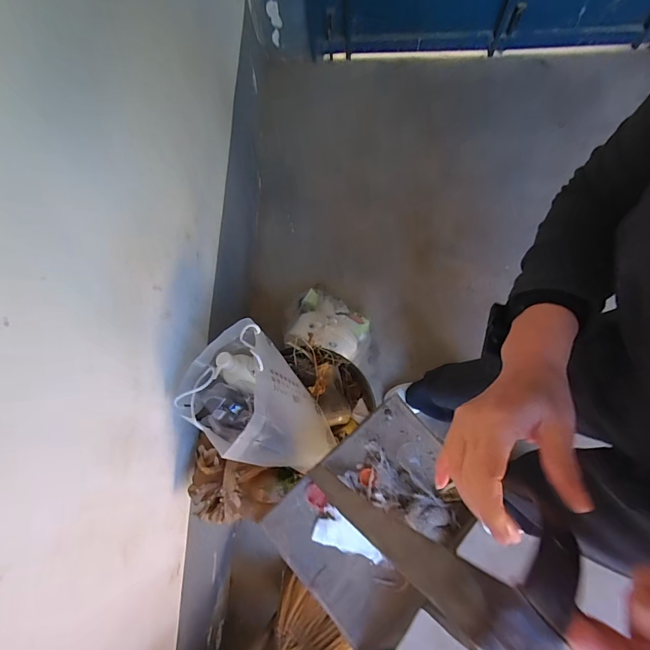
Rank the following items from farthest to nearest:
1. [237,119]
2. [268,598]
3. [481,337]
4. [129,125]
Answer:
[129,125], [237,119], [481,337], [268,598]

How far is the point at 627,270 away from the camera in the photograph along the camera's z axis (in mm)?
284

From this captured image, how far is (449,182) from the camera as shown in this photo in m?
1.593

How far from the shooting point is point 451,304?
1.334m

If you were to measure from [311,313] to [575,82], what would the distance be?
1.503 m

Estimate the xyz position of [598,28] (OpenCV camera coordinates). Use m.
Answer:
(1.105, -1.196, 1.546)

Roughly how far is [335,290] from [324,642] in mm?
992

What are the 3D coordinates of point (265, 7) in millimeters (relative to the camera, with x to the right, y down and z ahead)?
(-225, -1194, 1439)

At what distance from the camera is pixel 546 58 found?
5.135 feet

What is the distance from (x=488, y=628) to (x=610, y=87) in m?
2.132

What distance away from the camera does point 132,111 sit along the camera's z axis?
5.411 ft

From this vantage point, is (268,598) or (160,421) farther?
(268,598)

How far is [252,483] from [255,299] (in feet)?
2.681

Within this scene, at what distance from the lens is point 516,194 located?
1639mm

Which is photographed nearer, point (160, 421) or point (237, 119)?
point (160, 421)

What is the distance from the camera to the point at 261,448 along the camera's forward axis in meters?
0.634

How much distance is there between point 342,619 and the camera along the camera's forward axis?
1.919 feet

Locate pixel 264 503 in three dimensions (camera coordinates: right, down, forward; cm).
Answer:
(-11.4, 33.6, 72.2)

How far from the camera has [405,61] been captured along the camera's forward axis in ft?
4.981

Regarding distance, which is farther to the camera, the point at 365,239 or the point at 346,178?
the point at 346,178

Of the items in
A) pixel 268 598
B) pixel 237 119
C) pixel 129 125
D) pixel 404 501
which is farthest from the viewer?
pixel 129 125

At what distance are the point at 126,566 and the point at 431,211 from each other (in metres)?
1.518

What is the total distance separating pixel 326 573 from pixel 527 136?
1.770 metres
